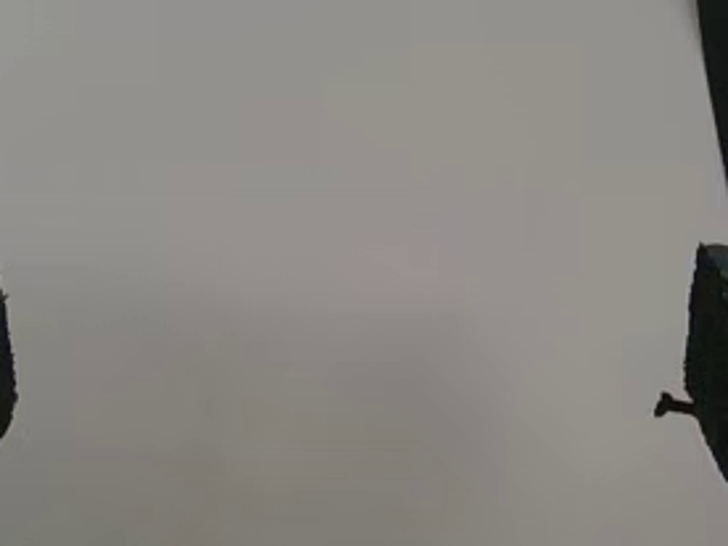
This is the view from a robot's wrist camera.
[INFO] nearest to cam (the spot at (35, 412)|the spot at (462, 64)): spot at (35, 412)
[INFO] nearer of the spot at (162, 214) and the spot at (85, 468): spot at (85, 468)
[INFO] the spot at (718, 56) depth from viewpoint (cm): 38.8
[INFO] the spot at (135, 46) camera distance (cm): 39.8
